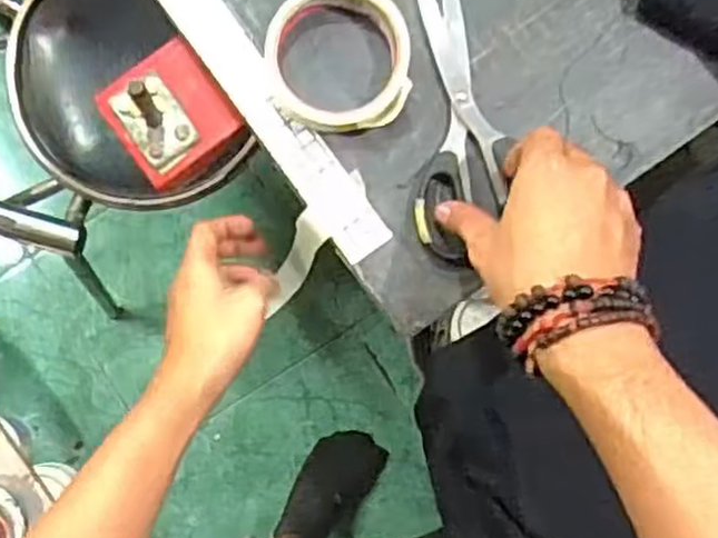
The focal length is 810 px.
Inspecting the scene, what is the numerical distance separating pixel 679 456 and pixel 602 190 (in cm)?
15.2

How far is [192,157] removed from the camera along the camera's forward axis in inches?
22.20

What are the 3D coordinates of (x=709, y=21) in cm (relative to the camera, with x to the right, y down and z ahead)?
(22.1, -15.7, 57.1)

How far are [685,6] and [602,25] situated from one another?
51 mm

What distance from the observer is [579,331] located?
409mm

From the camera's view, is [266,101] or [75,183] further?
[75,183]

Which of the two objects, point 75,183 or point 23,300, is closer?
point 75,183

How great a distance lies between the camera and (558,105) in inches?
22.37

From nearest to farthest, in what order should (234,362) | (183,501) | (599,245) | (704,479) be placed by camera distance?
(704,479) < (599,245) < (234,362) < (183,501)

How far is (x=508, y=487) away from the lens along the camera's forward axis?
53.1cm

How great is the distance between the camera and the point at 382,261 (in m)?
0.546

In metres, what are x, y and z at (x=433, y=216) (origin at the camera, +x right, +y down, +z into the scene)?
(0.046, -0.033, 0.545)

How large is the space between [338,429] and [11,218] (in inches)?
32.71

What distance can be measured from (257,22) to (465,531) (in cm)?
36.8

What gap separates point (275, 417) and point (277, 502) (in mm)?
152

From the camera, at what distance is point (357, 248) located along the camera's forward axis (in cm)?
54.2

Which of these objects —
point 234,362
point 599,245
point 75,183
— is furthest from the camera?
point 75,183

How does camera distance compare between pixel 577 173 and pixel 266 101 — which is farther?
pixel 266 101

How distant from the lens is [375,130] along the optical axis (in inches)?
21.78

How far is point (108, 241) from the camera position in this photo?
1.366m

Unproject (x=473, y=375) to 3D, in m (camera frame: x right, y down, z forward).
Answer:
(0.073, 0.071, 0.538)

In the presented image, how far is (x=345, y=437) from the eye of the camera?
4.612ft

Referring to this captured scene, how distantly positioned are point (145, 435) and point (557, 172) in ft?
0.902
